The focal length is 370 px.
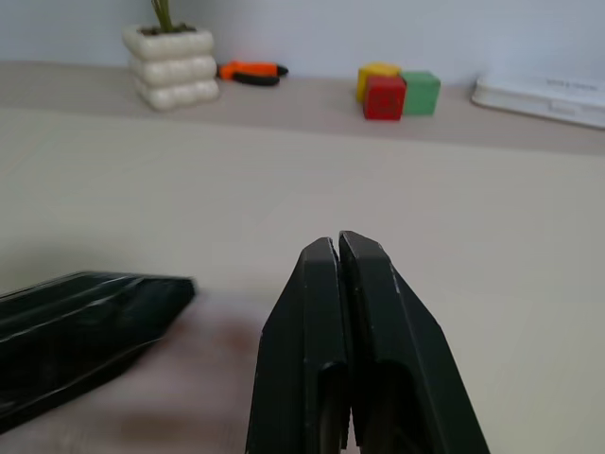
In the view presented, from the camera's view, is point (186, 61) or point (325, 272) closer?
point (325, 272)

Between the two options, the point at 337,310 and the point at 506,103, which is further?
the point at 506,103

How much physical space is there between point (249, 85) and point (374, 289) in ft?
1.624

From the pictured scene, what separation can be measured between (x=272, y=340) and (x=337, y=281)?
1.7cm

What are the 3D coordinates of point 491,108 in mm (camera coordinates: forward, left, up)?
(455, -238, 145)

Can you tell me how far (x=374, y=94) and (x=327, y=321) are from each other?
15.07 inches

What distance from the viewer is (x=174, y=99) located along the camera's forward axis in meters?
0.432

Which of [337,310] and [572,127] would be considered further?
[572,127]

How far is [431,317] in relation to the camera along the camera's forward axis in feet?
0.221

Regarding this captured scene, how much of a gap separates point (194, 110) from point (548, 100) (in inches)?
16.02

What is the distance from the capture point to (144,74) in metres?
0.415

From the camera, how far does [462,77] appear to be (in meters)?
0.510

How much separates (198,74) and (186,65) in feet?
0.057

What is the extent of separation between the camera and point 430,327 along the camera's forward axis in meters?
0.065

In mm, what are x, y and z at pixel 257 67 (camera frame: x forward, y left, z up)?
(526, 56, 225)

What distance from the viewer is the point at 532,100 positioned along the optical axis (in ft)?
1.406

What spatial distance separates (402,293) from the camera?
69 millimetres

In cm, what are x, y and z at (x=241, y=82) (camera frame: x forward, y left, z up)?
(51.5, 7.7, 19.9)

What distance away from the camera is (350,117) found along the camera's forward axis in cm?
42.2

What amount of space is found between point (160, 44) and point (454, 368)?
0.438 m

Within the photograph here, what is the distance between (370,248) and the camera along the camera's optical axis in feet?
0.268
